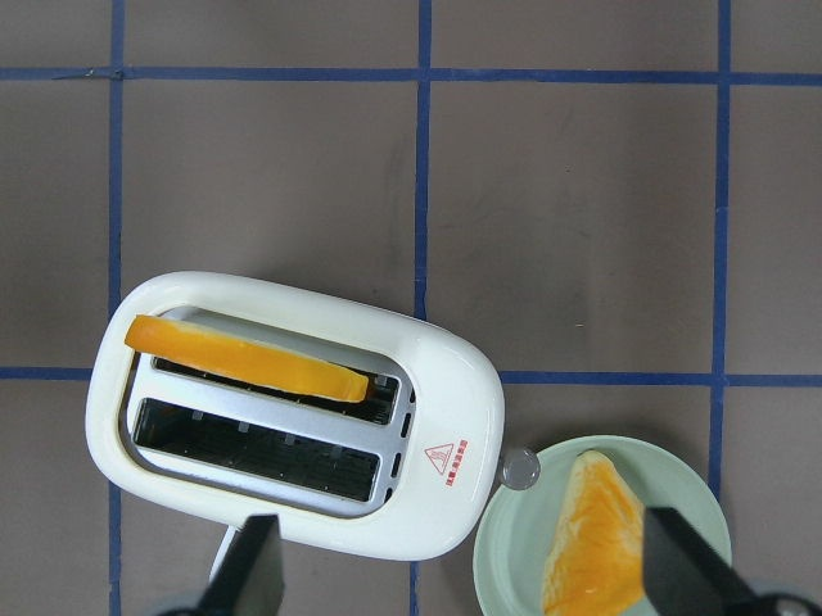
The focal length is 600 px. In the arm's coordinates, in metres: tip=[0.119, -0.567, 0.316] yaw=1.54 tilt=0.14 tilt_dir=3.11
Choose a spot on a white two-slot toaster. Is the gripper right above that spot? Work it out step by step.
White two-slot toaster: at (383, 475)
Spot straight below the gripper: (437, 427)
Offset right in the picture ~ -0.029 m
Offset up in the picture ~ -0.026 m
Picture right, in the arm's axes = (cos(yaw), sin(yaw)) = (cos(1.54), sin(1.54)) = (0.031, 1.000)
Picture up, in the arm's axes = (-sin(yaw), cos(yaw)) = (-1.000, 0.031)
Move = offset right * picture right + offset up * picture up = -0.029 * (0.031, 1.000) + (-0.026) * (-1.000, 0.031) = (0.025, -0.030) m
New position = tip + move = (0.119, -0.567) + (0.025, -0.030) = (0.144, -0.597) m
Distance to move = sqrt(0.025**2 + (-0.030)**2) = 0.039 m
Lined up (within 0.02 m)? 0.039 >= 0.02, so no
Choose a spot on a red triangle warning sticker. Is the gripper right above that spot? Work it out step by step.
Red triangle warning sticker: at (438, 454)
Spot straight below the gripper: (437, 427)
Offset right in the picture ~ 0.000 m
Offset up in the picture ~ -0.014 m
Picture right, in the arm's axes = (cos(yaw), sin(yaw)) = (cos(1.54), sin(1.54)) = (0.031, 1.000)
Picture up, in the arm's axes = (-sin(yaw), cos(yaw)) = (-1.000, 0.031)
Move = offset right * picture right + offset up * picture up = 0.000 * (0.031, 1.000) + (-0.014) * (-1.000, 0.031) = (0.014, 0.000) m
New position = tip + move = (0.119, -0.567) + (0.014, 0.000) = (0.133, -0.567) m
Distance to move = sqrt(0.014**2 + 0.000**2) = 0.014 m
Lined up (within 0.02 m)? 0.014 < 0.02, so yes
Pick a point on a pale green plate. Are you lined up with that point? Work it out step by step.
Pale green plate: at (515, 533)
Spot straight below the gripper: (437, 427)
Offset right in the picture ~ 0.067 m
Offset up in the picture ~ -0.114 m
Picture right, in the arm's axes = (cos(yaw), sin(yaw)) = (cos(1.54), sin(1.54)) = (0.031, 1.000)
Picture up, in the arm's axes = (-sin(yaw), cos(yaw)) = (-1.000, 0.031)
Move = offset right * picture right + offset up * picture up = 0.067 * (0.031, 1.000) + (-0.114) * (-1.000, 0.031) = (0.116, 0.063) m
New position = tip + move = (0.119, -0.567) + (0.116, 0.063) = (0.235, -0.504) m
Distance to move = sqrt(0.116**2 + 0.063**2) = 0.132 m
Lined up (within 0.02 m)? 0.132 >= 0.02, so no
